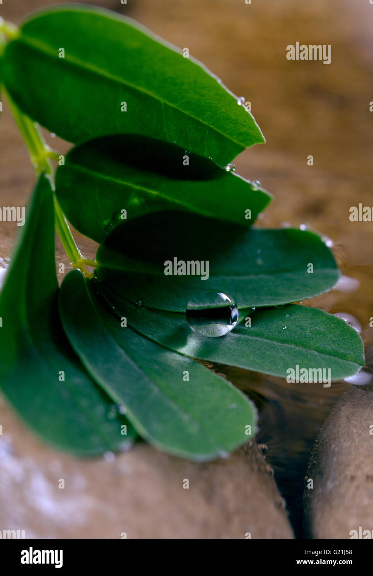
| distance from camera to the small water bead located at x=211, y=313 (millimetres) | 53 |
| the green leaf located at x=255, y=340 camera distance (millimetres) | 53 |
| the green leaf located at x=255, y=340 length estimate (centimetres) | 1.9 |
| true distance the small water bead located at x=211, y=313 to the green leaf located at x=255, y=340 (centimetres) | 0.4 |
